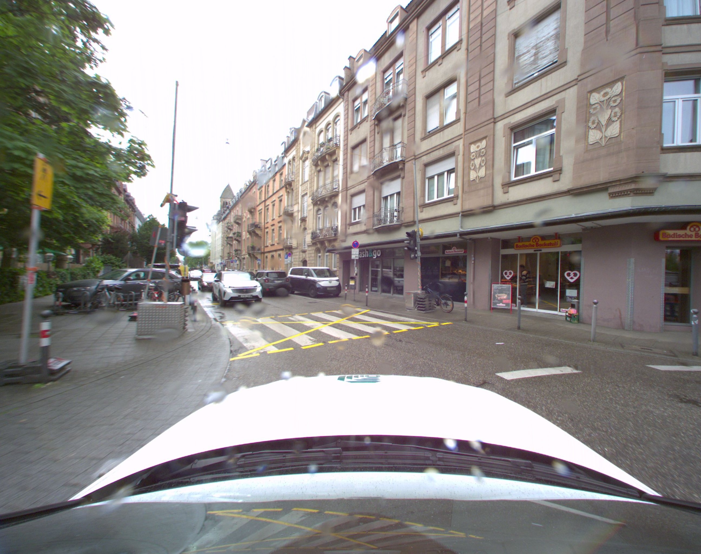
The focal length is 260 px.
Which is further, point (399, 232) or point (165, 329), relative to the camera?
point (399, 232)

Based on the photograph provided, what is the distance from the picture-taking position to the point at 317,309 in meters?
11.3

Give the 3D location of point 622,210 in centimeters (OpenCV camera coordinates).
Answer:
(767, -184, 754)

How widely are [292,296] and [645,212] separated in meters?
15.5

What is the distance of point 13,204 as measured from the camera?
24.6 feet

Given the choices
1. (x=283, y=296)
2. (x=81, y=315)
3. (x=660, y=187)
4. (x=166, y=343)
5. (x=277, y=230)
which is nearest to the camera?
(x=166, y=343)

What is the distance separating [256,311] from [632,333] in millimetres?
11864

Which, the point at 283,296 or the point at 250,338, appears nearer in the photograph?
the point at 250,338

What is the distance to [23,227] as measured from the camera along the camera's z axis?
382 inches

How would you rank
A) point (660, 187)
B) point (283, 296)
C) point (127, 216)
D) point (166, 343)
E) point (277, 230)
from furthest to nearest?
point (277, 230)
point (283, 296)
point (127, 216)
point (660, 187)
point (166, 343)

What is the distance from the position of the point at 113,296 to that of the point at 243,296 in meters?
4.43

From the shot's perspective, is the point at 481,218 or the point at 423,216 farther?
the point at 423,216

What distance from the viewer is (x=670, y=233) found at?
706cm

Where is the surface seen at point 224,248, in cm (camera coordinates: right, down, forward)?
(-3462, -705, 6948)

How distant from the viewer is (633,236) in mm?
7336

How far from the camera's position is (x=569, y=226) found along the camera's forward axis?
8.10 meters

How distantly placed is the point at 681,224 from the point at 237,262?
50.5 m

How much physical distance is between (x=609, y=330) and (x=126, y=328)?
12.9m

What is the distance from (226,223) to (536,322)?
63.6 meters

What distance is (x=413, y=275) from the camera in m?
14.0

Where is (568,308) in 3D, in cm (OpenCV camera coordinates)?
(720, 109, 885)

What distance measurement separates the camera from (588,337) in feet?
21.1

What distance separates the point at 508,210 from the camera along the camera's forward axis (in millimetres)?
10183
